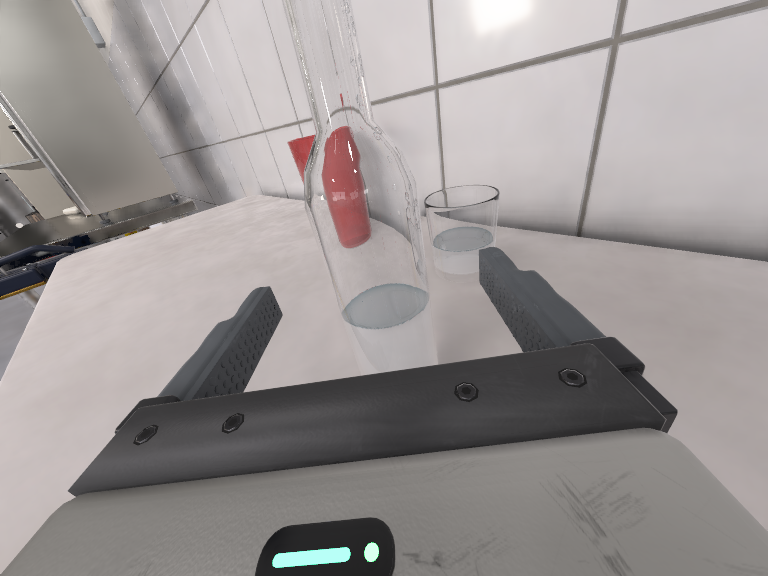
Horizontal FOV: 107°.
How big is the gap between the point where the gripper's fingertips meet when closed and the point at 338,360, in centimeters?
13.4

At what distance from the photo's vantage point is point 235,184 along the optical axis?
51.86 inches

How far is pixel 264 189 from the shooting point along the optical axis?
1.099 metres

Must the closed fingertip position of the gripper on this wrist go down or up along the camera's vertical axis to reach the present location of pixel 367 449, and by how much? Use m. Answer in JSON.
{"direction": "down", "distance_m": 0.031}

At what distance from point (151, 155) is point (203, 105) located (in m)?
0.308

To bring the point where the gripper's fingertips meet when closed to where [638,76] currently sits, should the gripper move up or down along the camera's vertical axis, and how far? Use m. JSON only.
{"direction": "up", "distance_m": 0.208}

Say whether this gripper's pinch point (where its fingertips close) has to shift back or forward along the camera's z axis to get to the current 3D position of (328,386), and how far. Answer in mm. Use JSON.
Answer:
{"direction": "back", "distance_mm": 87}

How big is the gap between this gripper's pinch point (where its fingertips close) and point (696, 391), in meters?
0.216

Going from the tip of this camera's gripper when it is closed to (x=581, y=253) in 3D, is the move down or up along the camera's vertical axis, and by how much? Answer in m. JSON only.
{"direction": "up", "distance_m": 0.039}

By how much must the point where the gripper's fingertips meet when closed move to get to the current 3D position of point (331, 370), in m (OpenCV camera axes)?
(-0.042, 0.076, 0.099)

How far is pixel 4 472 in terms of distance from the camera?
22.5cm

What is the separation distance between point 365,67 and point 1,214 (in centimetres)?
951.5

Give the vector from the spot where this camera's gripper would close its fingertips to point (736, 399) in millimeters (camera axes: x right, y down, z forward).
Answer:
(218, 70, 18)

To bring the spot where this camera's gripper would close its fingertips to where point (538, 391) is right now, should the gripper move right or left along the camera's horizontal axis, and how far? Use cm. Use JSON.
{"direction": "right", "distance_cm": 3.5}

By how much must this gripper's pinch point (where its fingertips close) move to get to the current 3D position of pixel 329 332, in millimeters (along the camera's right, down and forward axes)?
(-53, 49, 146)

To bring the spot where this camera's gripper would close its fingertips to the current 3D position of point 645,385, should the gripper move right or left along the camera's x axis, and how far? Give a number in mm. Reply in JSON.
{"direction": "right", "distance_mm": 65}

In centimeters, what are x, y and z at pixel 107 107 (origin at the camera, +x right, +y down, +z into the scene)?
(-103.5, -67.6, 105.5)

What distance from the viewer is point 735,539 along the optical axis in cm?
3.3

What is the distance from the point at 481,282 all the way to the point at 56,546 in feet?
0.496

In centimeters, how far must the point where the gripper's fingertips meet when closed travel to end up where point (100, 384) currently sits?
34.2
